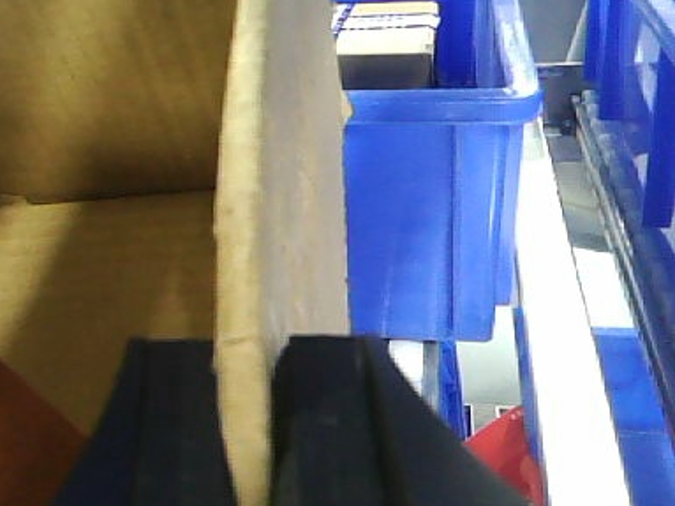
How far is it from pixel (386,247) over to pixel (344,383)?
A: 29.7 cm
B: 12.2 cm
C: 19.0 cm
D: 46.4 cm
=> D
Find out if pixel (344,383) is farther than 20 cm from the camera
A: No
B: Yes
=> A
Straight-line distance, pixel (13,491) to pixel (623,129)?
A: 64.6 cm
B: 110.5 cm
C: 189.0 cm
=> A
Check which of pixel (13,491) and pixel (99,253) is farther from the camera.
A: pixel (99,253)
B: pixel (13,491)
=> A
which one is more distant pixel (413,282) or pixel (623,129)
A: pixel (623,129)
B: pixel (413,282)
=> A
